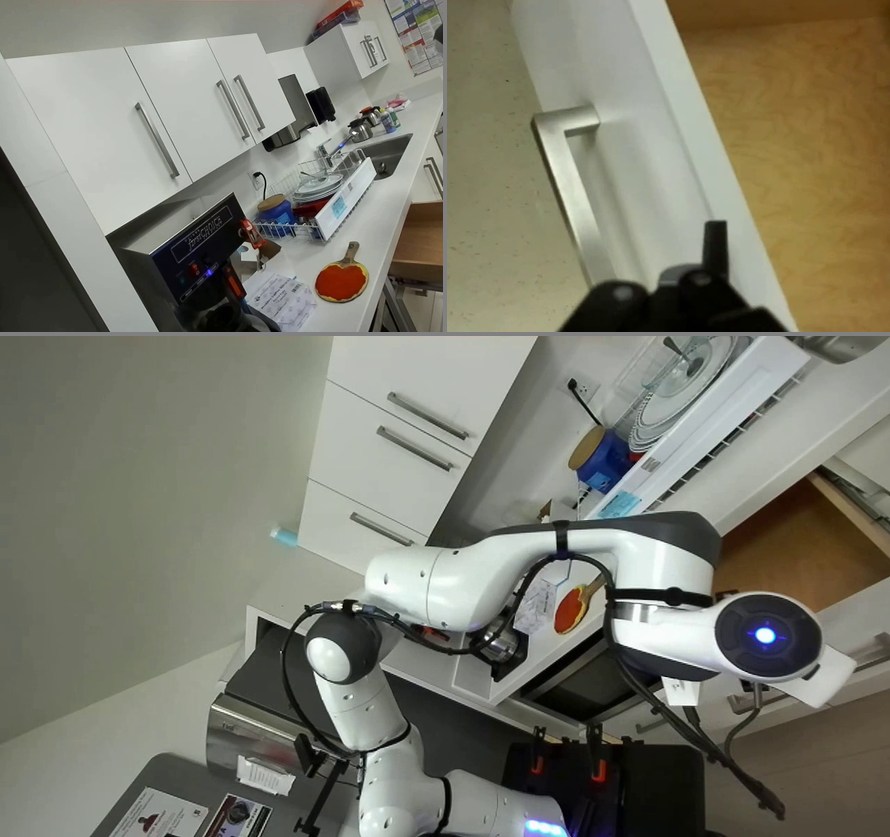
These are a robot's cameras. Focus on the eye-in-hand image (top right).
the silver bar handle located at (566, 182) z distance from camera - 256 millimeters.
the spot at pixel (614, 63) z distance from camera - 252 millimeters.
the top drawer located at (813, 152) z distance from camera - 409 millimeters.
